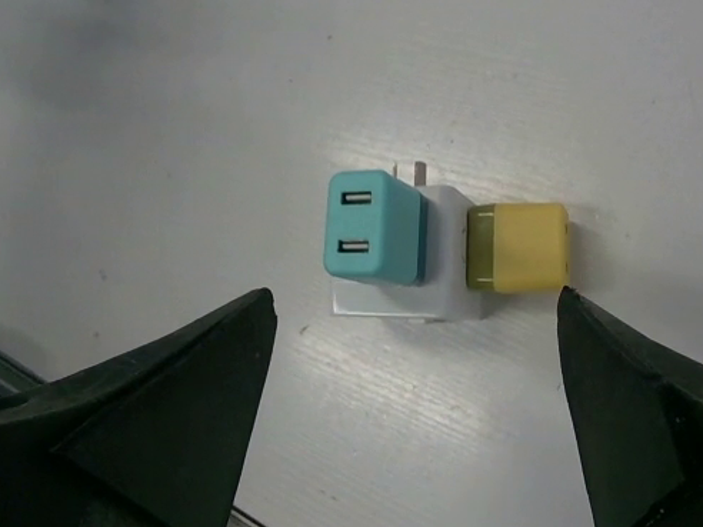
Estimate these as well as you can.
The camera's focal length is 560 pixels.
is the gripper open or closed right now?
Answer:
it's open
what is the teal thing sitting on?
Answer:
the white block
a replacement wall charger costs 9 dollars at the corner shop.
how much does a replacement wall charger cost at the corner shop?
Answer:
it costs 9 dollars.
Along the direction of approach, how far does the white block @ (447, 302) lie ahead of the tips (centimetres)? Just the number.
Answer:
5.0
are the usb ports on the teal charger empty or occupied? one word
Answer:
empty
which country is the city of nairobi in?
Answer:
kenya
